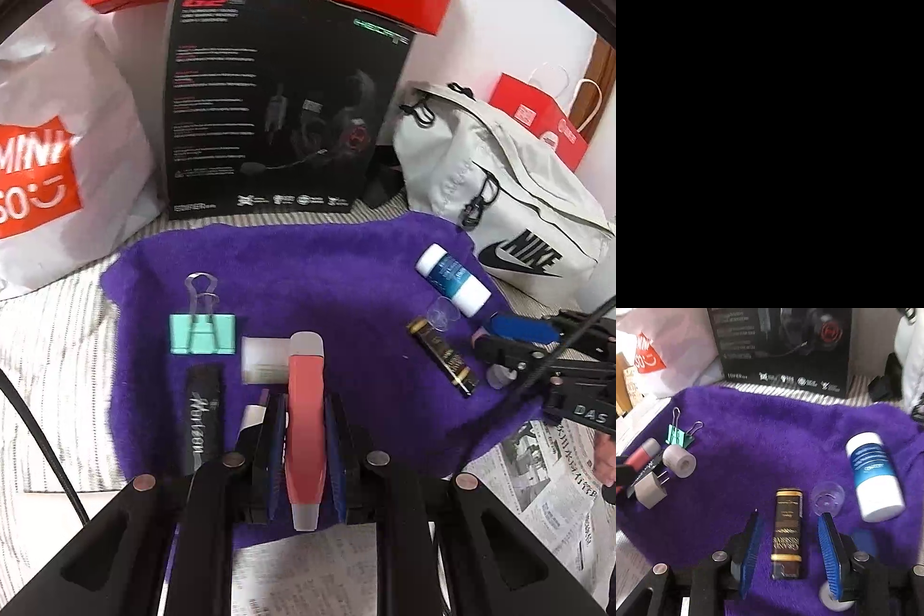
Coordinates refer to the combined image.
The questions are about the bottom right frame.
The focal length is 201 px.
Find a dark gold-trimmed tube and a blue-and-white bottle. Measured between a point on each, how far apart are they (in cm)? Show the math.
Dark gold-trimmed tube: at (788, 532), depth: about 15.2 cm
Blue-and-white bottle: at (874, 480), depth: about 14.6 cm
Gap in the image plane: about 7.8 cm
Depth gap = 15.2 - 14.6 = 0.6 cm
Straight-line distance = sqrt(gap in the image plane^2 + depth gap^2) = sqrt(7.8^2 + 0.6^2) = 7.8 cm
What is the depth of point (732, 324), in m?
0.225
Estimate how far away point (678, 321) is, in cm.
20.3
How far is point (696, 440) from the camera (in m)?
0.238
